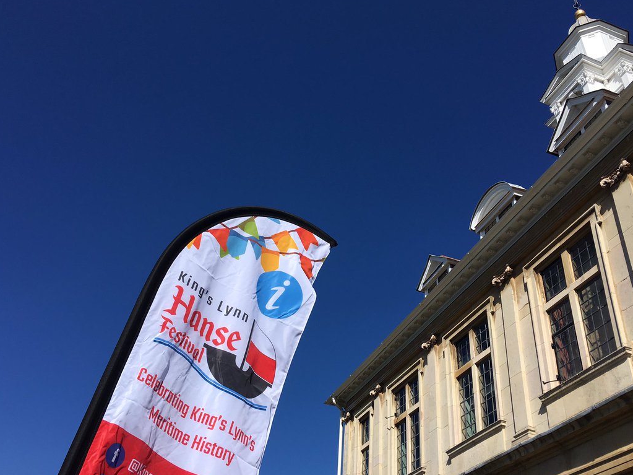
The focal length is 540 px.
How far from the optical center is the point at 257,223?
5468 mm

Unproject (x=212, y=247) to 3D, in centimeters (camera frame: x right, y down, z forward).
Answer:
(-98, 9, 510)

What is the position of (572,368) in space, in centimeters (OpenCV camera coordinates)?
(599, 306, 1279)

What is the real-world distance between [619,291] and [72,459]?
11.6 m

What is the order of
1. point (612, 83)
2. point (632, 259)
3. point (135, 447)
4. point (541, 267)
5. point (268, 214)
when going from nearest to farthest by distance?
point (135, 447)
point (268, 214)
point (632, 259)
point (541, 267)
point (612, 83)

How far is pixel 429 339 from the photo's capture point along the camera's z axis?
62.9ft

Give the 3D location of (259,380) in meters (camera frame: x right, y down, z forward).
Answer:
(-0.50, 1.25, 4.71)

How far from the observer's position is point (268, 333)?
5003mm

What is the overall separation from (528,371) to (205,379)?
1155 cm

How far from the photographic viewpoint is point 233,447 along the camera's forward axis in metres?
4.34

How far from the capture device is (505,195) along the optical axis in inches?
750

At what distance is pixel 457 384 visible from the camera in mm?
17143

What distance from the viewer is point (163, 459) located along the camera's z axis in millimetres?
4030

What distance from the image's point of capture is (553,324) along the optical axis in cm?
1393

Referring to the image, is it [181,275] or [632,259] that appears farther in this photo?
[632,259]

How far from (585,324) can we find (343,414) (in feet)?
47.6

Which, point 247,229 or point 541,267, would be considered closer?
point 247,229

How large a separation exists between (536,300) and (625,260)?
2.95m

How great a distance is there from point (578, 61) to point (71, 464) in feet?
109

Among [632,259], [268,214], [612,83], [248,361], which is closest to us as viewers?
[248,361]

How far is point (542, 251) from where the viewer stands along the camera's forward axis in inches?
580

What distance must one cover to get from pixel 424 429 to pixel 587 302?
7324 mm
